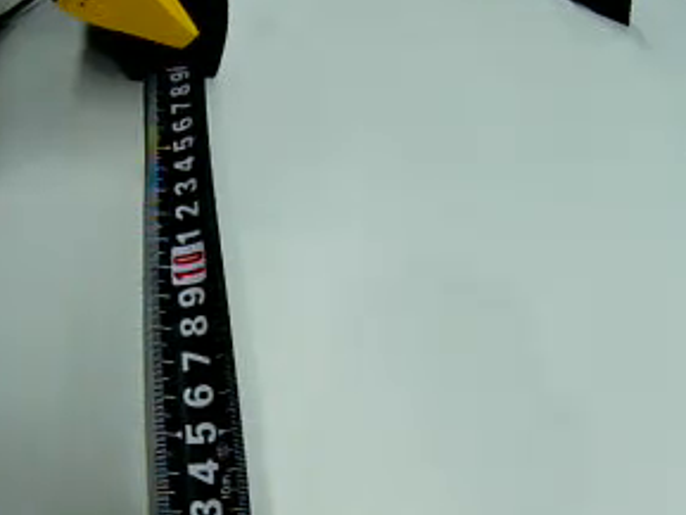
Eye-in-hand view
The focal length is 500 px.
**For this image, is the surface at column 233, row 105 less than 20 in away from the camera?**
Yes.

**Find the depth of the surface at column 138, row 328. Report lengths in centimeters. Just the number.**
13.9

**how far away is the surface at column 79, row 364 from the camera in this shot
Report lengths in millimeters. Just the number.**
130

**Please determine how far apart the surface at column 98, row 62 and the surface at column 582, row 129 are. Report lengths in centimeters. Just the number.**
23.4

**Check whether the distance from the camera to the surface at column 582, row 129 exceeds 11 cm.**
Yes.

